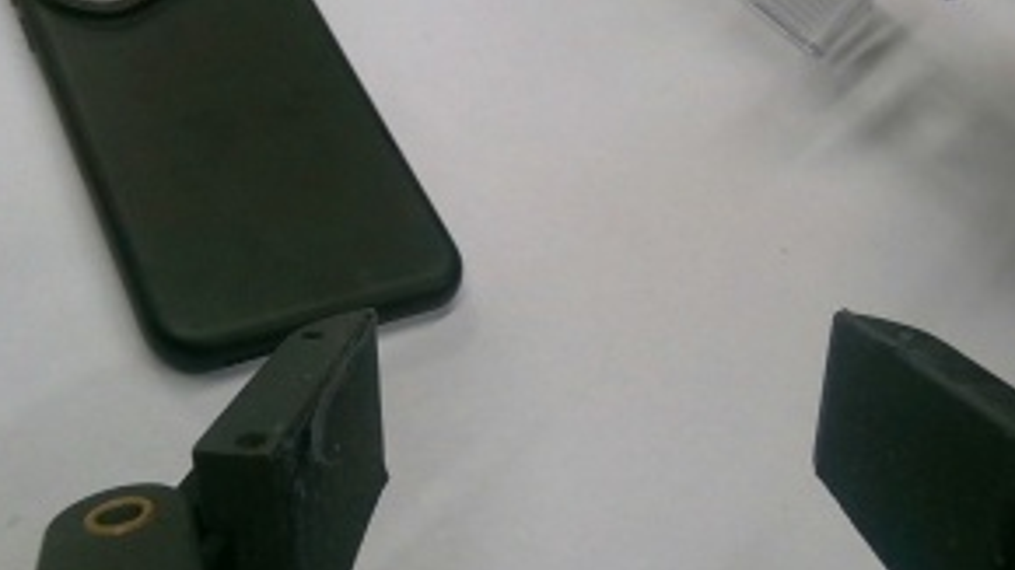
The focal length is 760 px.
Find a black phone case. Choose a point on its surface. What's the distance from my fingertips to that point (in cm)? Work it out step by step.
Where the fingertips would meet: at (593, 370), depth ~ 11.2 cm
Black phone case: at (271, 218), depth ~ 18.4 cm
Ahead = object depth - fingertip depth = 18.4 - 11.2 = 7.2 cm
Right of the fingertips ~ -7.1 cm
Down from the fingertips ~ -3.6 cm
Distance = sqrt(ahead**2 + right**2 + down**2) = sqrt(7.2**2 + (-7.1)**2 + (-3.6)**2) = 10.7 cm
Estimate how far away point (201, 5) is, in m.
0.209
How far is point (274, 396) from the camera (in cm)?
8.1
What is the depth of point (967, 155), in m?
0.346
